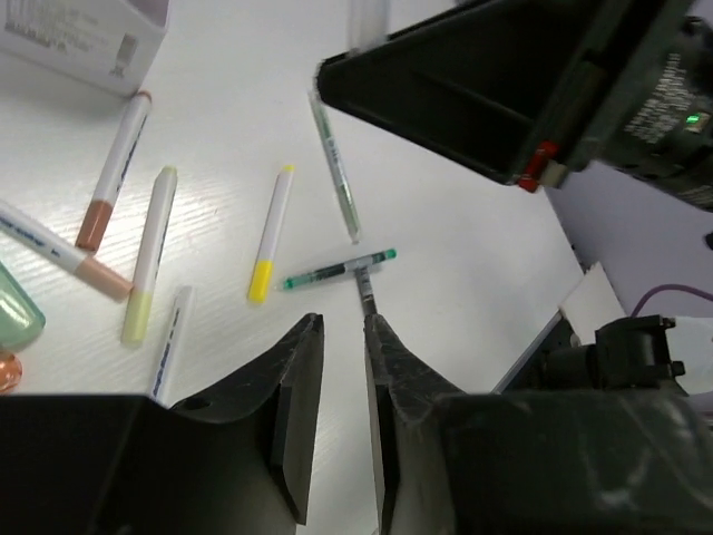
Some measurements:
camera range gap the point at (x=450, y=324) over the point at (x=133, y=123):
16.1 cm
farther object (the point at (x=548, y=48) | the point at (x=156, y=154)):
the point at (x=156, y=154)
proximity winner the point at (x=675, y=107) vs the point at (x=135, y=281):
the point at (x=675, y=107)
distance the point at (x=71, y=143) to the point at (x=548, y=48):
27.6 cm
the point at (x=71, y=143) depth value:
27.3 cm
